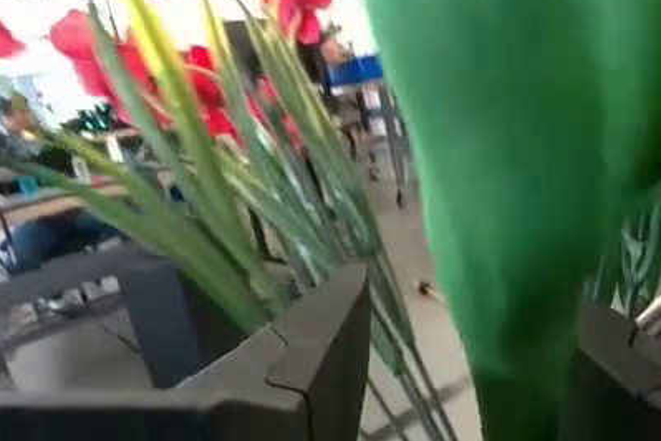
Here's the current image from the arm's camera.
(1) how to center the jaws on the green sprig @ <549, 133>? left or right, up or down, how much
Use metres.
Solution: Right by 0.007 m and up by 0.041 m.
